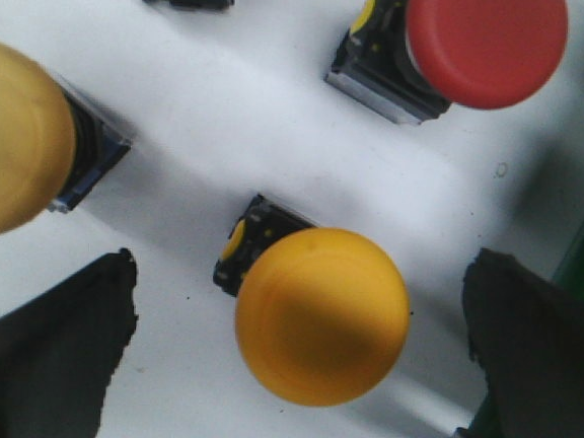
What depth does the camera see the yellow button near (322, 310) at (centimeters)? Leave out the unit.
10.6
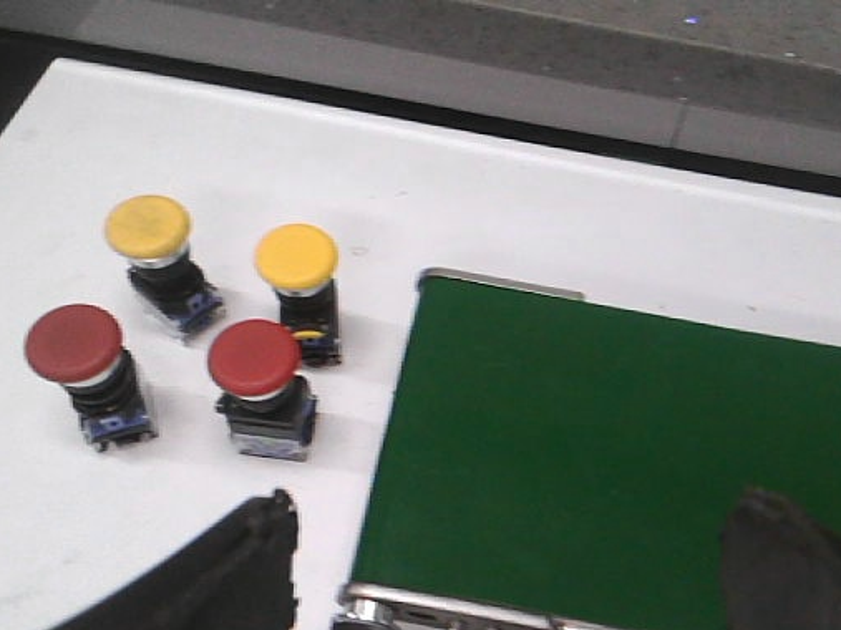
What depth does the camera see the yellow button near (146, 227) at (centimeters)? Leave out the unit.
38.3
